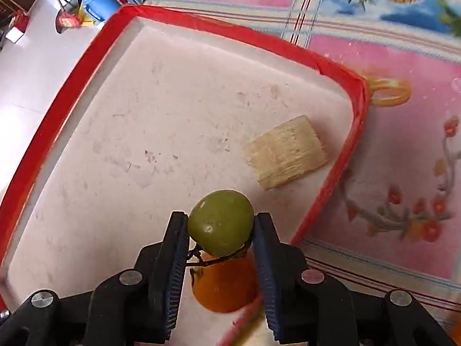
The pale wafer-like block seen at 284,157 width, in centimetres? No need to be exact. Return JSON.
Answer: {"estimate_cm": 4}
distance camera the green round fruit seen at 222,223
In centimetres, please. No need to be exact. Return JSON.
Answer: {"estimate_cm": 11}
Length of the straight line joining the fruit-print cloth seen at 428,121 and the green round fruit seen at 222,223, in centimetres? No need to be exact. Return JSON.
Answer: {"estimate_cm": 13}
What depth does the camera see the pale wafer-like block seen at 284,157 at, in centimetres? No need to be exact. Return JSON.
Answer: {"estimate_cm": 14}
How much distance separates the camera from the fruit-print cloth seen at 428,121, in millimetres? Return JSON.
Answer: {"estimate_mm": 139}
